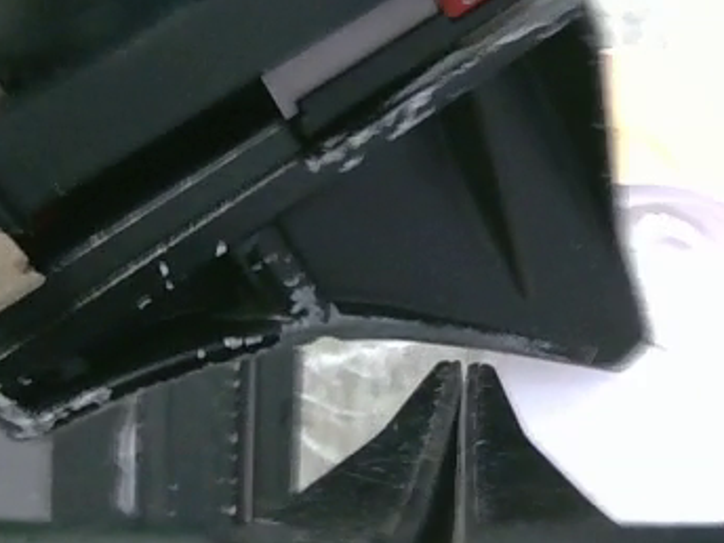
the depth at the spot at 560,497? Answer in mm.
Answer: About 84 millimetres.
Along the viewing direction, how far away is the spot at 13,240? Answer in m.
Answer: About 0.100 metres.
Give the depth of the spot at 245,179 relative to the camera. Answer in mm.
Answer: About 106 millimetres.
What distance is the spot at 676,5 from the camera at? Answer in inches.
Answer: About 16.4 inches.
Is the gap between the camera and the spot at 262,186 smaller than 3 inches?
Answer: No.
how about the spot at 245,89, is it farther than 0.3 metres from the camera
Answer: No.
